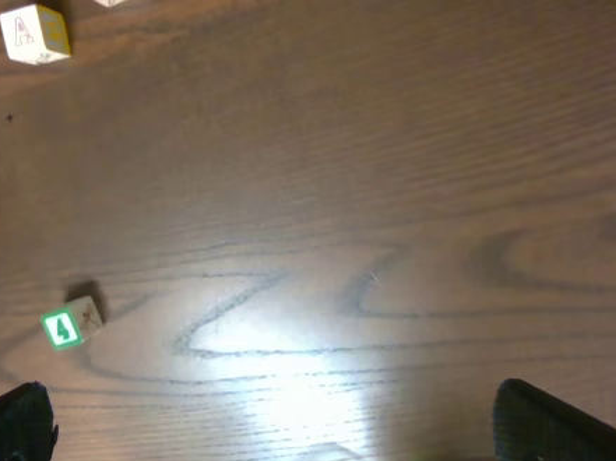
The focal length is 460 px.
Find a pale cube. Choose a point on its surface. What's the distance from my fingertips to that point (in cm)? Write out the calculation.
Where the fingertips would meet: at (264, 416), depth ≈ 9.5 cm
Pale cube: at (35, 34), depth ≈ 30.3 cm
Forward = object depth − fingertip depth = 30.3 − 9.5 = 20.8 cm
Right of the fingertips ≈ -15.5 cm
Down from the fingertips ≈ -18.0 cm
Total distance = √(forward² + right² + down²) = √(20.8² + (-15.5)² + (-18.0)²) = 31.6 cm
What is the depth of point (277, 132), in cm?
31.2
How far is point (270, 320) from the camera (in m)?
0.34
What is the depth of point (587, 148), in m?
0.28
